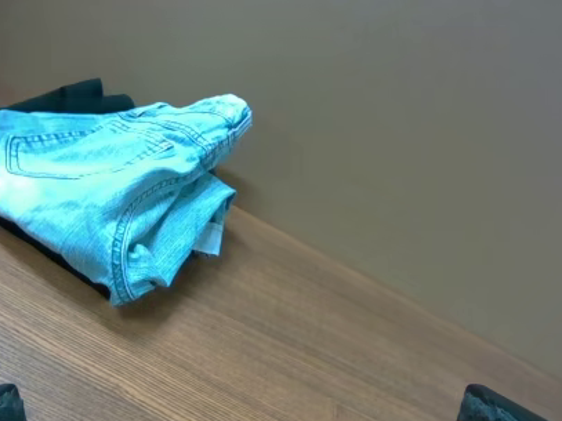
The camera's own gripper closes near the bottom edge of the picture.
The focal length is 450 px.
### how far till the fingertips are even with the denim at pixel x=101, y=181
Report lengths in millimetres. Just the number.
282

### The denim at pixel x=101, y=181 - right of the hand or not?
no

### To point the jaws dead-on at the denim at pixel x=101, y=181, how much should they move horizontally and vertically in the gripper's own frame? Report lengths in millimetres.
117 left, 39 down

